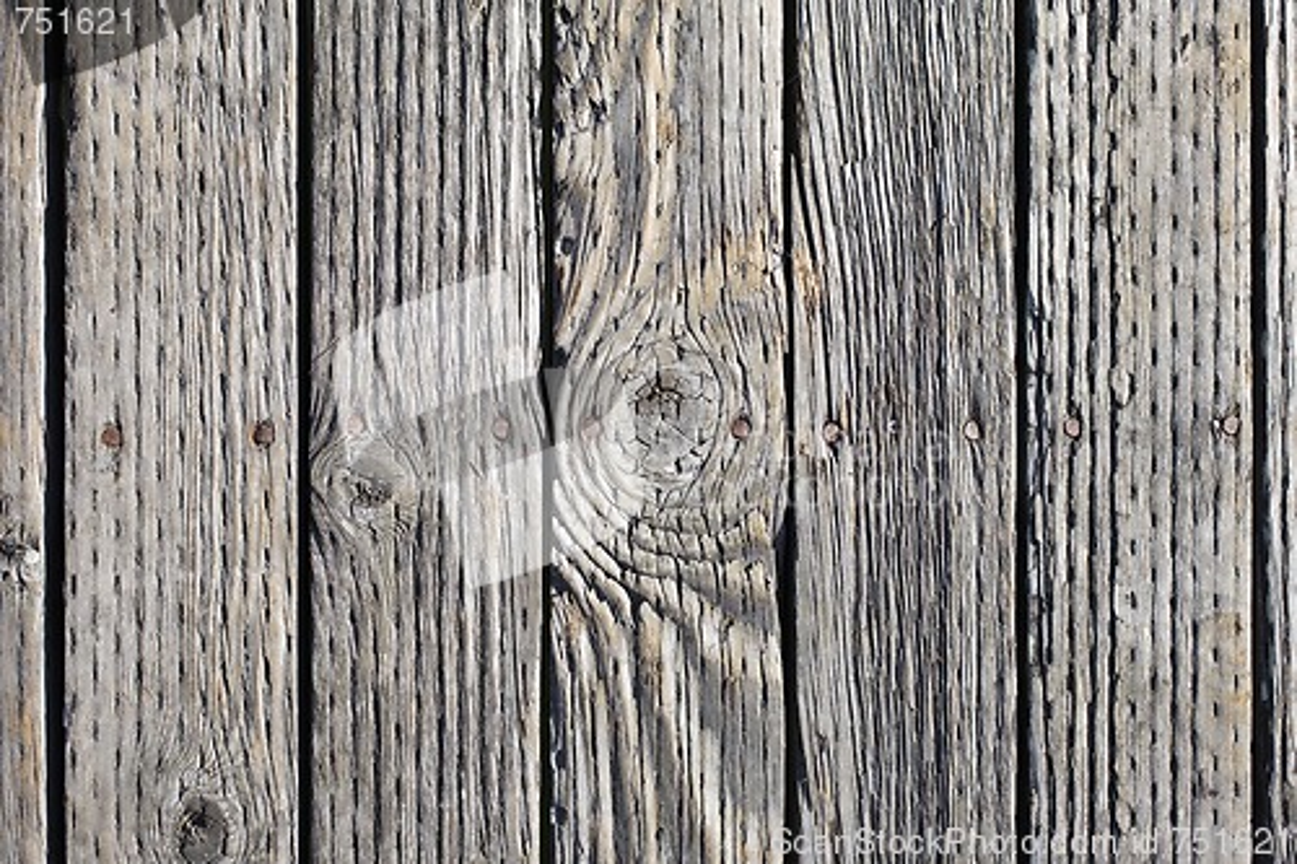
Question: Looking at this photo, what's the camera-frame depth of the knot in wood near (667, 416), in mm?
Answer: 1431 millimetres

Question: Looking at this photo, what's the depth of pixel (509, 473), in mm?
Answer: 1424 millimetres

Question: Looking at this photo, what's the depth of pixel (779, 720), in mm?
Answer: 1431 millimetres

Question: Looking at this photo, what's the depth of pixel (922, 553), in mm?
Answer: 1438 millimetres

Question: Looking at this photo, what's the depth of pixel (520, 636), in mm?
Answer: 1425 millimetres

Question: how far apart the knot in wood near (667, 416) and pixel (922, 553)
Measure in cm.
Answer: 17.6 centimetres

